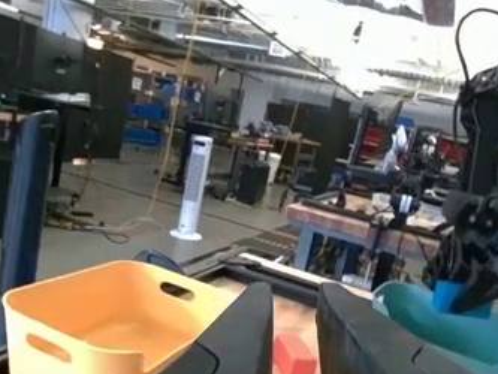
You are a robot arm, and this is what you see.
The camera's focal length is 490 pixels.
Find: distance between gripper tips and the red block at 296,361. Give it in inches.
17.4

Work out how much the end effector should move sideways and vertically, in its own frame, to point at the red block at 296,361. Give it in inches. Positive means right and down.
[1.4, 10.5]

